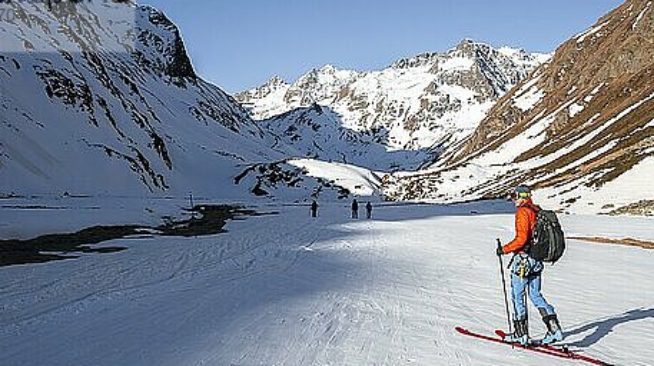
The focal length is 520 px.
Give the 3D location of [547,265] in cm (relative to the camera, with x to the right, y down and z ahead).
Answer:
(804, 300, 1877)

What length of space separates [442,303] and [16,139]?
5340 cm

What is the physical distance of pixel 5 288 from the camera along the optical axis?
13.5 meters

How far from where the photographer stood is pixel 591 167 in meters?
63.5

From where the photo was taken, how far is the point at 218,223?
40.0m

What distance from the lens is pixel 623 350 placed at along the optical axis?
8929mm

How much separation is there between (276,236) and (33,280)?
16.0 metres

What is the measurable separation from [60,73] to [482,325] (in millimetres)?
81368

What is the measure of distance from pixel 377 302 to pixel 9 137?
5161cm

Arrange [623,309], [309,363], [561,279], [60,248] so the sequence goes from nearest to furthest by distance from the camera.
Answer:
[309,363] < [623,309] < [561,279] < [60,248]

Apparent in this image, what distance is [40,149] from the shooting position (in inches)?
2245

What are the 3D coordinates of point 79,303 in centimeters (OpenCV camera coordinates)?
(-548, 269, 1188)

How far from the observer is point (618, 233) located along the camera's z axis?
32.2 meters

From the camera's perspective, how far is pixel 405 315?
1127 centimetres

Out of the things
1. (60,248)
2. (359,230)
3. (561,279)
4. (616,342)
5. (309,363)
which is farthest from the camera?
(359,230)

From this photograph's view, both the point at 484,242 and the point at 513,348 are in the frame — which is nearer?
the point at 513,348

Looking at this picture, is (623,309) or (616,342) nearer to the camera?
(616,342)

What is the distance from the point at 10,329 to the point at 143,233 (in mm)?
19658

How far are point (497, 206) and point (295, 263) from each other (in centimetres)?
4897

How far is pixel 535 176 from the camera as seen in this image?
7791 centimetres

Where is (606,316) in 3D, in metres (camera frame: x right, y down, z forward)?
(6.29, 3.01, 11.53)

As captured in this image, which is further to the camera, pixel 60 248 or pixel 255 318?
pixel 60 248

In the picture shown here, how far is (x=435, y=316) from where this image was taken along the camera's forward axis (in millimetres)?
11279
